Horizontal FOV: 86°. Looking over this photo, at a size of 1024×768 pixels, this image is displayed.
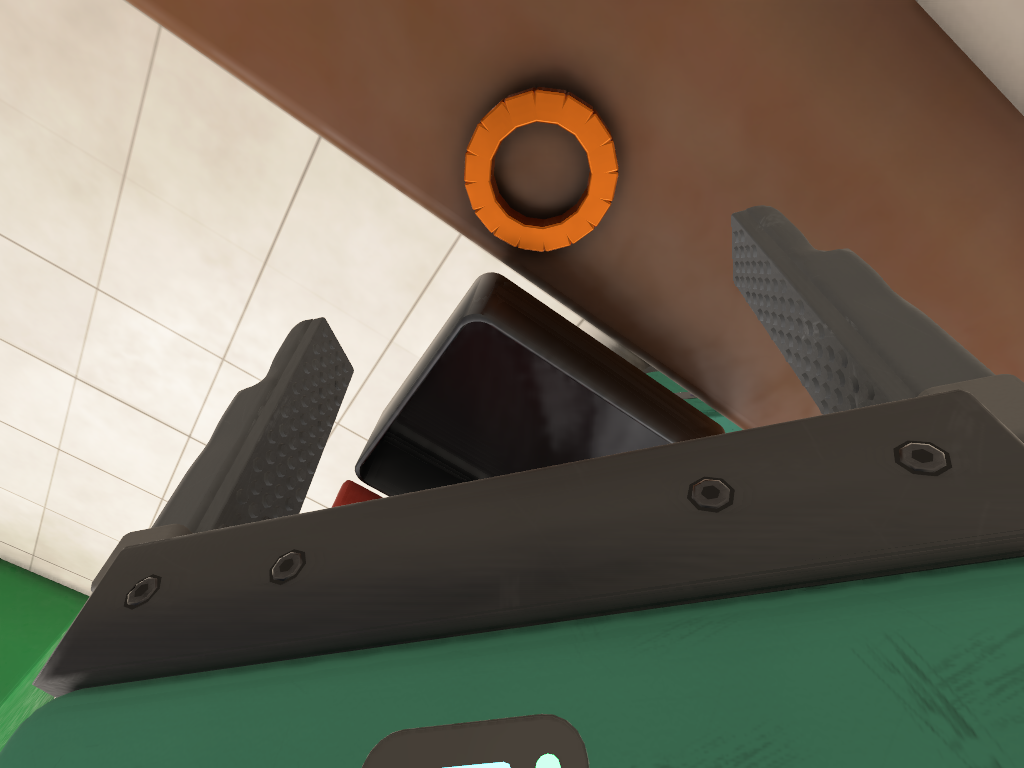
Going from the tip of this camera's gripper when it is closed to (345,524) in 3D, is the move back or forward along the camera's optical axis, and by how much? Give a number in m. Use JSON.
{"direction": "back", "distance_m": 0.081}

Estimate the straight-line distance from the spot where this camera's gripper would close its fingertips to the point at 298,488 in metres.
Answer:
0.075

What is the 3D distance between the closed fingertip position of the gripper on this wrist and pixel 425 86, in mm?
127

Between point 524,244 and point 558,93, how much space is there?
0.061 meters

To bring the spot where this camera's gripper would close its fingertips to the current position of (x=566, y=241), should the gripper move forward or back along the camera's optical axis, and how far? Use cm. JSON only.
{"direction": "forward", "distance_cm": 8.9}

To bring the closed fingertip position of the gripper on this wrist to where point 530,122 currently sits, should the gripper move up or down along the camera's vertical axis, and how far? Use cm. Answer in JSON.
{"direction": "up", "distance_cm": 7.9}

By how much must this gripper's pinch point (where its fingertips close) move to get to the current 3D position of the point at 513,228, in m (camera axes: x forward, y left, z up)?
(0.088, 0.003, 0.044)

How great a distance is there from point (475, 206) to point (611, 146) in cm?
6.1

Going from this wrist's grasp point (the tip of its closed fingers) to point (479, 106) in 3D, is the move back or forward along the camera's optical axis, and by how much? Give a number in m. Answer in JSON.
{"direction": "forward", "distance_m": 0.074}

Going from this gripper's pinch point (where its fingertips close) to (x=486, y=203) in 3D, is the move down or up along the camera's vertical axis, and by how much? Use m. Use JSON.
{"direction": "up", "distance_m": 0.054}

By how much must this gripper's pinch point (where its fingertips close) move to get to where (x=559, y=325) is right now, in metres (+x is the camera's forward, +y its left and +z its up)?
(0.107, -0.019, 0.004)

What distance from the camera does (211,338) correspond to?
126.0cm

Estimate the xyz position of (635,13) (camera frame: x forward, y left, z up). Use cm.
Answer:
(20.2, -4.6, 13.7)

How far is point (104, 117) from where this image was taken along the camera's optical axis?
1011mm

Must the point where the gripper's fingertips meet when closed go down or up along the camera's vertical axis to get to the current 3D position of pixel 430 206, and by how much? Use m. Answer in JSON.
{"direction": "up", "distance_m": 0.058}

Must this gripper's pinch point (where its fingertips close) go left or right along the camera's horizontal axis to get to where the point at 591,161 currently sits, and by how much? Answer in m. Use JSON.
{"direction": "right", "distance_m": 0.029}

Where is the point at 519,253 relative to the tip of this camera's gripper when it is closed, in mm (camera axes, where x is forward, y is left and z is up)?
(106, 0, 38)

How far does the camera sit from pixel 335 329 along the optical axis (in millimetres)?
1211

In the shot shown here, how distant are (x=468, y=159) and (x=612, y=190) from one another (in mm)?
61

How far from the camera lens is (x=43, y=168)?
1.078 metres
